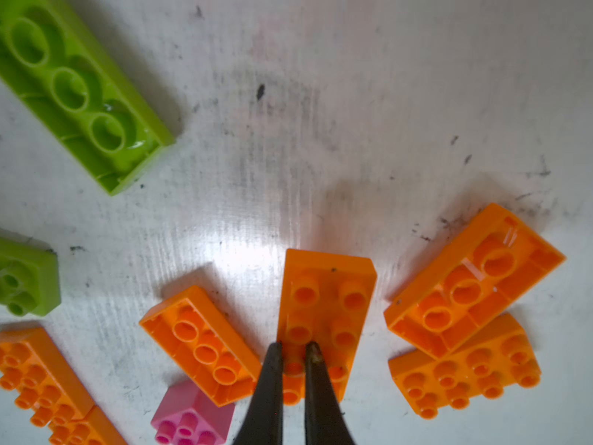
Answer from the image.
In three-dimensional space, how far apart are the upside-down orange brick at (203,346) and the pink square brick at (191,417), in mm? Answer in JSON.
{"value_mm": 42}
how far away is the upside-down orange brick at (203,346) from the camera in this shot
Measure in mm. Answer in JSON.
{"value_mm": 131}
Pick the farther one: point (578,35) or the pink square brick at (191,417). Answer in JSON.
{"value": "pink square brick at (191,417)"}
What's the distance from my viewpoint to point (475,180), in mm? Answer in JSON.
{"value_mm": 105}
Camera distance of point (401,67), in mm? Answer in JSON.
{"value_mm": 90}
